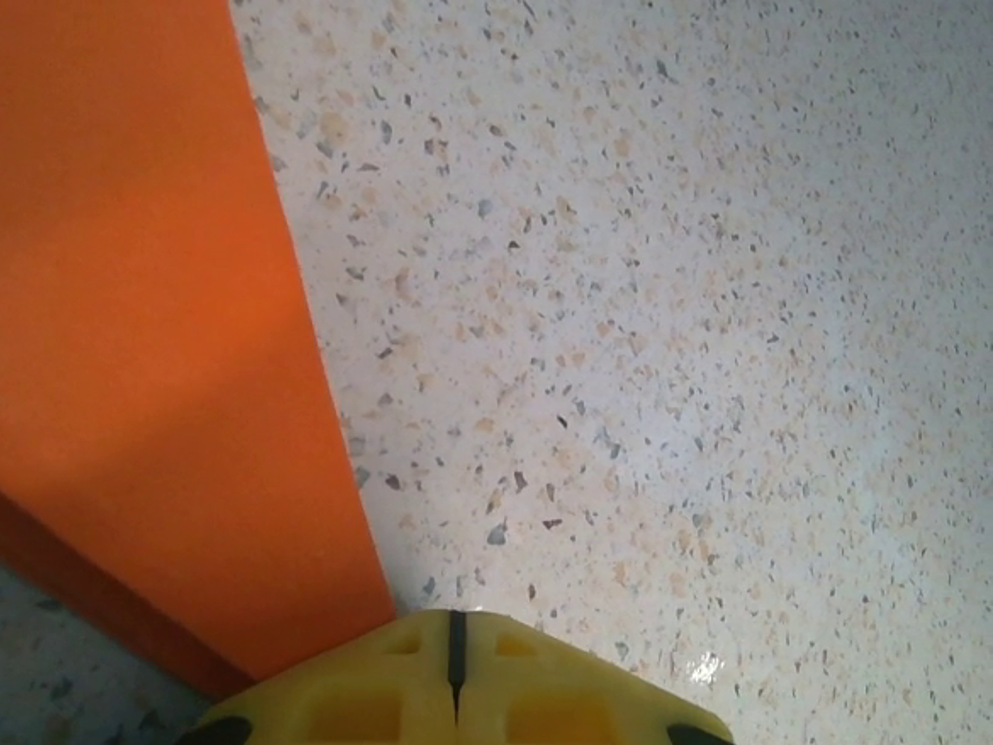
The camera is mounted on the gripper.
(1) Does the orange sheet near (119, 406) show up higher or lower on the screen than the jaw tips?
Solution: higher
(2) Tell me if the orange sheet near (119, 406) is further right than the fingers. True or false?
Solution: false
